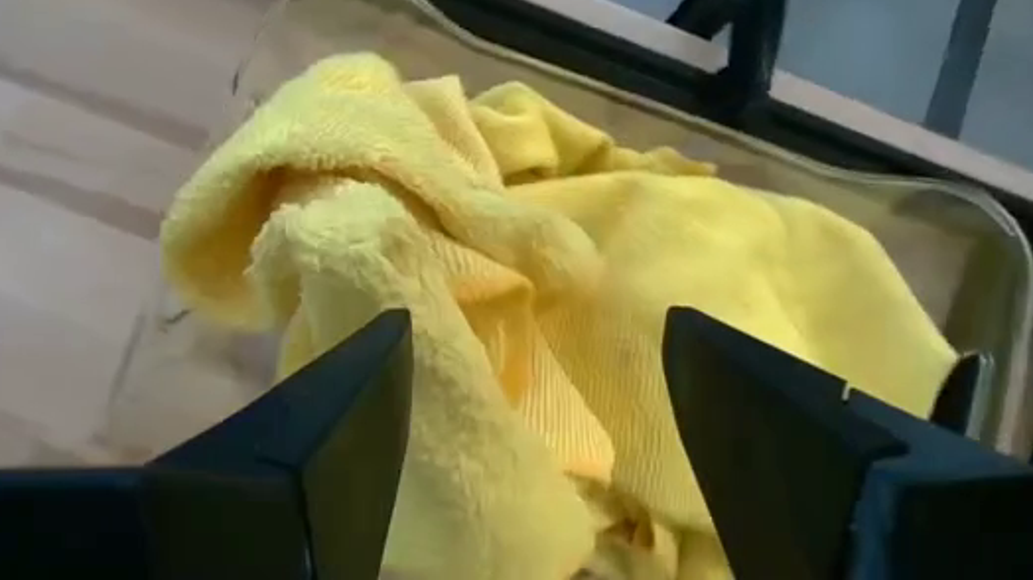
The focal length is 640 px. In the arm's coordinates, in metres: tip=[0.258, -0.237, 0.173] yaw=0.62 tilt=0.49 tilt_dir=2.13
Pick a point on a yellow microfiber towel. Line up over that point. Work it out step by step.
Yellow microfiber towel: at (495, 265)
Where the gripper would land: (513, 325)
Gap right in the image ≈ -0.005 m
Gap up in the image ≈ 0.017 m
Image right, in the arm's axes = (cos(yaw), sin(yaw)) = (cos(0.62), sin(0.62)) = (0.814, 0.581)
Image up, in the arm's axes = (-sin(yaw), cos(yaw)) = (-0.581, 0.814)
Move = gap right × image right + gap up × image up = -0.005 × (0.814, 0.581) + 0.017 × (-0.581, 0.814) = (-0.014, 0.011) m
Target = tip + move = (0.258, -0.237) + (-0.014, 0.011) = (0.244, -0.226) m
Length of the move = √((-0.014)² + 0.011²) = 0.018 m
Lined up before moving (within 0.02 m)? 0.018 < 0.02, so yes
